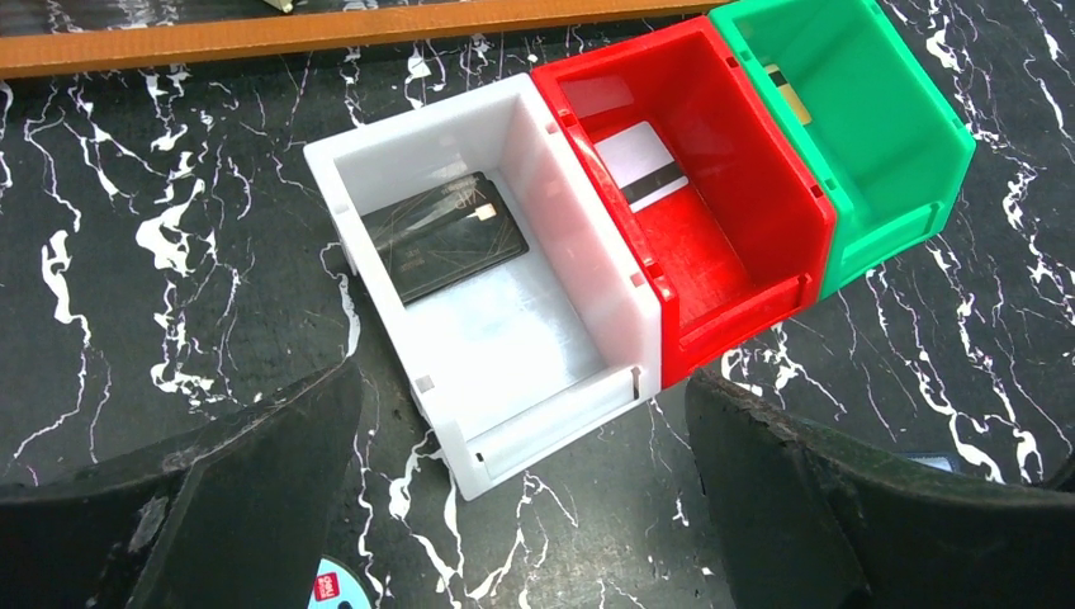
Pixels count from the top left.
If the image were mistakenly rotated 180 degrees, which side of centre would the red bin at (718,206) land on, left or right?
left
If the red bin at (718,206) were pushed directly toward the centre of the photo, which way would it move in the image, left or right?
left
